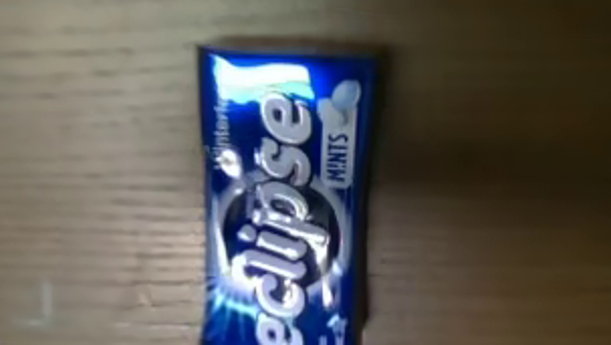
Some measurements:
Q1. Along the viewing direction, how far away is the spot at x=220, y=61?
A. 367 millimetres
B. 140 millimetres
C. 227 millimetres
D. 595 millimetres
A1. B.

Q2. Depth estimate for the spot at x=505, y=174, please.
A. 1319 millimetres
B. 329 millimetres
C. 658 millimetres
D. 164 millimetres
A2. D.

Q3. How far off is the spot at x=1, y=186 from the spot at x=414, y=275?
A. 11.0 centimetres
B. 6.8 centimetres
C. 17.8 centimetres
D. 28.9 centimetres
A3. A.

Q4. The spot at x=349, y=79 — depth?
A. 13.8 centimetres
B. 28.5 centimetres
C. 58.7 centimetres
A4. A.

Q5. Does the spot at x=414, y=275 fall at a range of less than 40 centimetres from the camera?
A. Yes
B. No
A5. A.

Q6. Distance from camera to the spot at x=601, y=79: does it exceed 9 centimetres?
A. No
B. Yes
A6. B.

